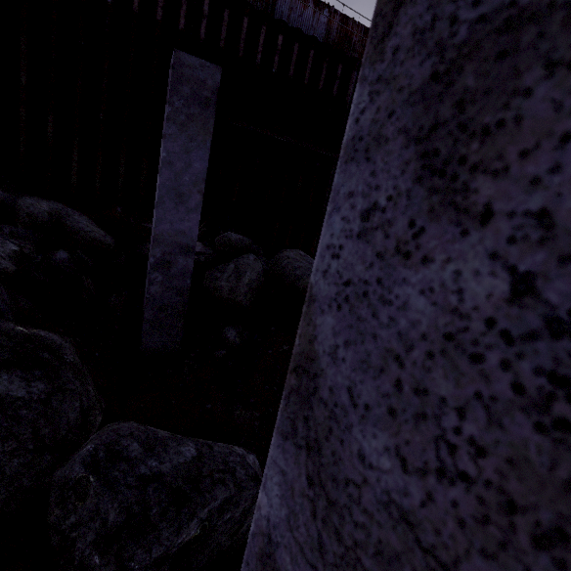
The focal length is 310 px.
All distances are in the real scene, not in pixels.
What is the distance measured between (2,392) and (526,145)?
149 inches

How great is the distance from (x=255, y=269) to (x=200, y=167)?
2.22 metres

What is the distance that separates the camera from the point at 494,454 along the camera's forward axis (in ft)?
0.70

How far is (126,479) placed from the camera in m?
2.43

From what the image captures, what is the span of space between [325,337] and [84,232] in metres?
6.65

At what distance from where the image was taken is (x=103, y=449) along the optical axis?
257cm

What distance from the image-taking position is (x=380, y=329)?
1.05 ft

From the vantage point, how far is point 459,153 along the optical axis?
0.26 metres

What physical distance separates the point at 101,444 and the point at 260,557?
2694mm

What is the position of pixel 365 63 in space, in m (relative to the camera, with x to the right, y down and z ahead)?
(0.10, -0.27, 0.38)

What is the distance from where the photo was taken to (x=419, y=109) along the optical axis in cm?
30

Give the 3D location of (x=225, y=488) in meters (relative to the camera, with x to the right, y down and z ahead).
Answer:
(-0.52, 1.75, 2.72)

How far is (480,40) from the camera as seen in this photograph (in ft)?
0.81

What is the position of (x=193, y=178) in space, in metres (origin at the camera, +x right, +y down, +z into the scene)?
(-1.30, -1.51, 4.39)

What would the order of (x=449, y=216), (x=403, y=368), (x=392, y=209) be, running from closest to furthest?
(x=449, y=216), (x=403, y=368), (x=392, y=209)

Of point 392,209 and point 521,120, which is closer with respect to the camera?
point 521,120

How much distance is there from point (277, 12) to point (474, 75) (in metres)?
13.6

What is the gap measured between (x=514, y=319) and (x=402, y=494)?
7.2 inches

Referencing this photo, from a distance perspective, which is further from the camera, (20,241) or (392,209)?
(20,241)

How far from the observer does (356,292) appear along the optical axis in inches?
14.1

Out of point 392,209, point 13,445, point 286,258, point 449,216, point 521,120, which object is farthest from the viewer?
point 286,258

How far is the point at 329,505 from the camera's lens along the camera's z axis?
0.37 m

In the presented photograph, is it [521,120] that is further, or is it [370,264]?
[370,264]
